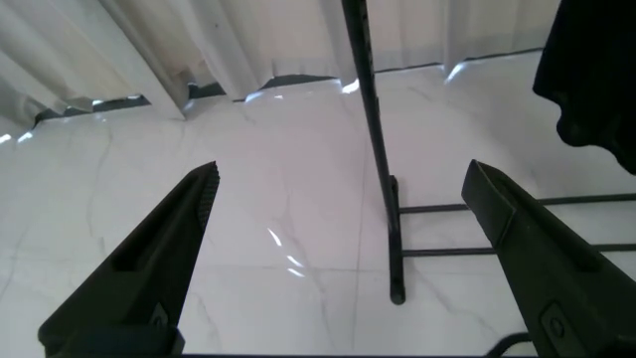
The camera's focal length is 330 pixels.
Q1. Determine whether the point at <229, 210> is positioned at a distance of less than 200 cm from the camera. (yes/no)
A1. Yes.

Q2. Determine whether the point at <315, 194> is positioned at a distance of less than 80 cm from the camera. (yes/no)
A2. No.

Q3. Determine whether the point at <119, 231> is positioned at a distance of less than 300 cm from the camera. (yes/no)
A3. Yes.

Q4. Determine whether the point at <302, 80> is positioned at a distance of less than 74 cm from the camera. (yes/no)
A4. No.

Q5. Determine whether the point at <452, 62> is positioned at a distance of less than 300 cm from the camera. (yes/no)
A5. Yes.

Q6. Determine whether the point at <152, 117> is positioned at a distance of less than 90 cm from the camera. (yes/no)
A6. No.

